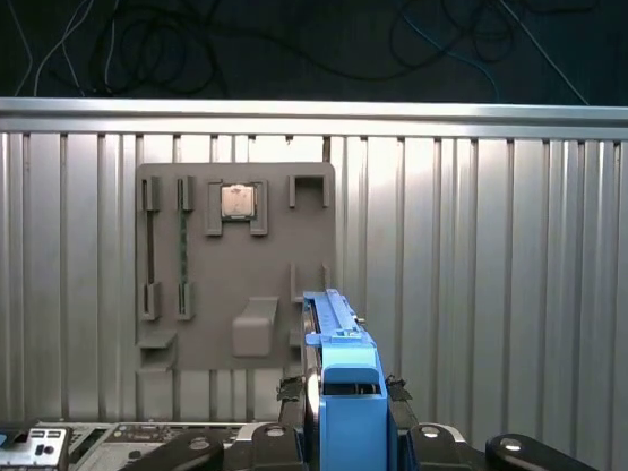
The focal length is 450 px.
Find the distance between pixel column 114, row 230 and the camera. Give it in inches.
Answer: 18.5 inches.
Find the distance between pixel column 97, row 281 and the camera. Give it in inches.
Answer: 18.6 inches.
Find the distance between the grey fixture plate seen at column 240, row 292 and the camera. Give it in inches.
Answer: 18.4 inches.
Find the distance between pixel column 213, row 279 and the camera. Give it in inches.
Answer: 18.3 inches.
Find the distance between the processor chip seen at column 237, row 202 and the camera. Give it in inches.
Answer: 17.8 inches.
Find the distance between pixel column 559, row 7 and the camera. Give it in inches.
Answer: 49.7 inches.
